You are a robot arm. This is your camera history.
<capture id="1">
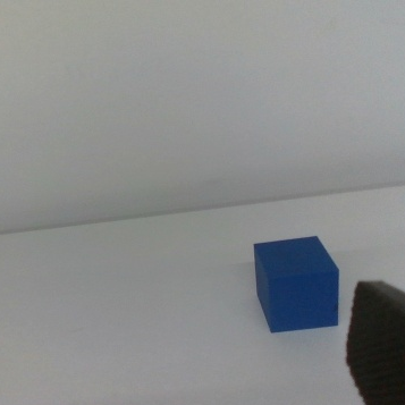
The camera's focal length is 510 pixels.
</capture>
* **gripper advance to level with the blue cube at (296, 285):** 23 cm
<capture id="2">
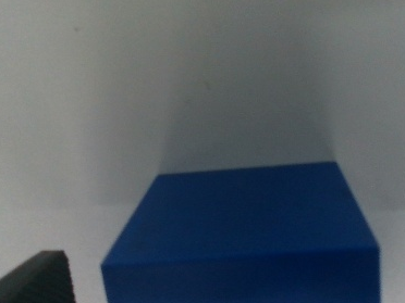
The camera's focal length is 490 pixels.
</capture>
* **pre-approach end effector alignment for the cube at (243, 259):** left 0 cm; up 1 cm
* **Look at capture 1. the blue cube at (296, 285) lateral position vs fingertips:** right 12 cm
